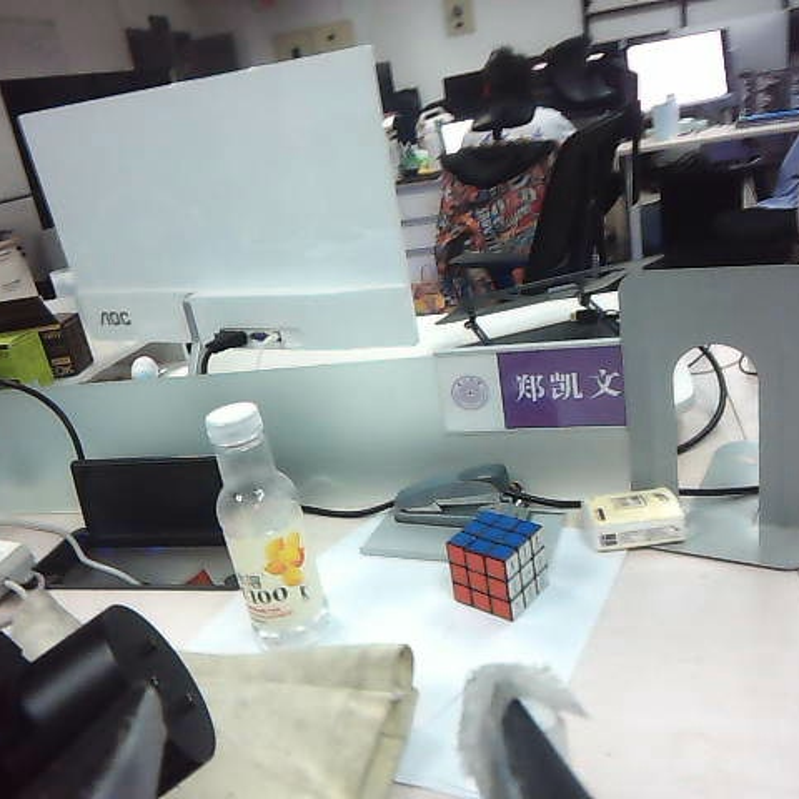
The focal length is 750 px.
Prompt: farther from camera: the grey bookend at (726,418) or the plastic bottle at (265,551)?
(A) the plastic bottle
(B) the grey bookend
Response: B

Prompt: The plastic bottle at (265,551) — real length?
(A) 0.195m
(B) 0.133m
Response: A

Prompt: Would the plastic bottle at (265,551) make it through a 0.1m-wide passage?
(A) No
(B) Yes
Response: B

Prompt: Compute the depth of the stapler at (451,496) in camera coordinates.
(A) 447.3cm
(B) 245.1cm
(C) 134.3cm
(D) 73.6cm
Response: D

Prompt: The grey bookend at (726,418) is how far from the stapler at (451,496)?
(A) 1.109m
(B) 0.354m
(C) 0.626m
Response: B

